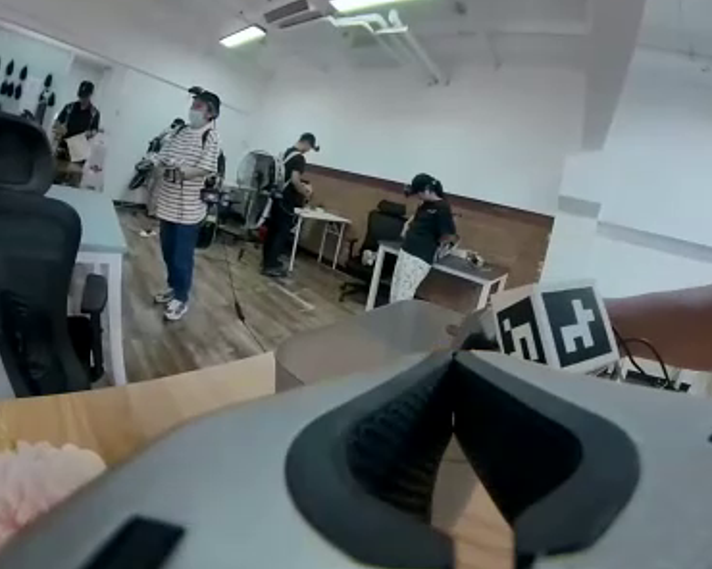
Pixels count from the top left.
Prompt: How much distance separates the camera from point (703, 212)?
Options: 2 ft | 3 ft | 1 ft | 4 ft
Response: 4 ft

Prompt: Please give distance of point (703, 212) from point (507, 8).
Options: 4 ft | 9 ft
Response: 9 ft

Prompt: Estimate the camera's range to point (507, 8).
Options: 2 ft | 5 ft
Response: 5 ft

Prompt: I need to know which is nearer the camera, point (420, 66) or point (661, 198).
Options: point (661, 198) | point (420, 66)
Response: point (661, 198)

Prompt: Looking at this photo, would you say point (555, 231) is nearer to the camera than point (412, 416)?
Options: No | Yes
Response: No

Prompt: How far are point (420, 66) and point (661, 198) from each other?
Options: 88 ft | 42 ft | 10 ft | 20 ft
Response: 10 ft

Prompt: Work out how far point (612, 141) is from the camera's viewpoint.
Options: 6 ft | 2 ft | 10 ft | 3 ft
Response: 6 ft

Prompt: What's the as-the-crow-flies distance from point (412, 416) to point (555, 231)?
Options: 3 ft | 9 ft | 5 ft
Response: 9 ft

